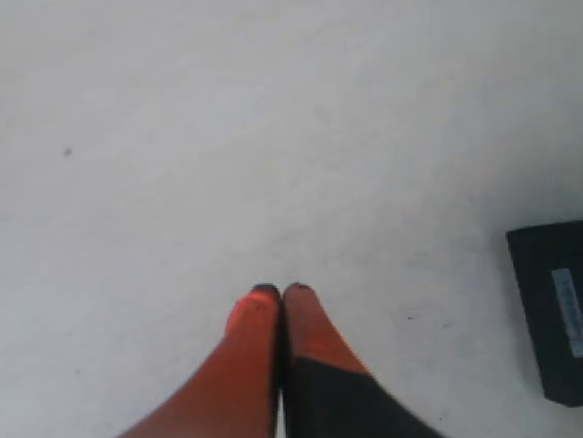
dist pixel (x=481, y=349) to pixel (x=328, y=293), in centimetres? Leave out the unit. 8.3
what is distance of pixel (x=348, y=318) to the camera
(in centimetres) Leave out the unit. 27.6
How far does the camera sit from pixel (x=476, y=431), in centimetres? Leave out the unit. 26.5
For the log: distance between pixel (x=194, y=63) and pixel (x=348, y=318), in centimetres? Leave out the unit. 16.6
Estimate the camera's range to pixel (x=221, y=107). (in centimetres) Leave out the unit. 28.7
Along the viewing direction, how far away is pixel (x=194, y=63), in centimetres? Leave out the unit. 28.9
